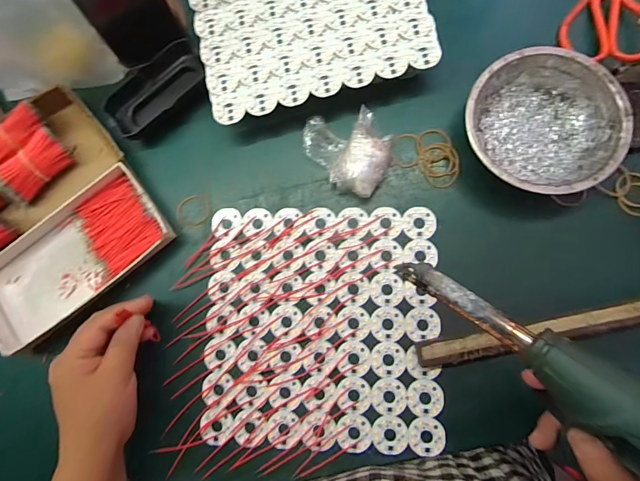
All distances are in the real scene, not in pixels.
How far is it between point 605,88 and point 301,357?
13.78 inches

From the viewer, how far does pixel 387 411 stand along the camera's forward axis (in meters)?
0.329

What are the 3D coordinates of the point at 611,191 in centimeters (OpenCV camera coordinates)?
(26.1, -4.4, 33.6)

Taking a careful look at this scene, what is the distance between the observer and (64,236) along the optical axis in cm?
37.2

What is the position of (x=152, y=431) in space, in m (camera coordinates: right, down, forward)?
(-0.153, 0.174, 0.343)

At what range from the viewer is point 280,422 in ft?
1.096

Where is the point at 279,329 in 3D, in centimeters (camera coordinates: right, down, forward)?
(-3.8, 8.2, 34.6)

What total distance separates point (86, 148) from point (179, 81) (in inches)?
4.78

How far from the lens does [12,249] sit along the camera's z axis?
1.202 feet

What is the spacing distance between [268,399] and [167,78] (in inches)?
13.23

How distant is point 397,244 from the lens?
34.7 centimetres

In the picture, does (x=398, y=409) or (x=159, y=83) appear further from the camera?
(x=159, y=83)

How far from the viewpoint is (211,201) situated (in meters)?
0.370

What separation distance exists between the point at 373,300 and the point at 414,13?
0.266 meters

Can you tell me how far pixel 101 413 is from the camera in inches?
11.65

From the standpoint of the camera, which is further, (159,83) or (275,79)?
(159,83)

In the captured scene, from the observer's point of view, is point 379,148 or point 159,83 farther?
point 159,83

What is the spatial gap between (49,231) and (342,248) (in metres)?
0.299

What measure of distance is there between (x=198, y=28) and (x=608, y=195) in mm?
412

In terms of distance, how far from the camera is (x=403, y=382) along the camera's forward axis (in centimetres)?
33.1

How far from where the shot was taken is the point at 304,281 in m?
0.349
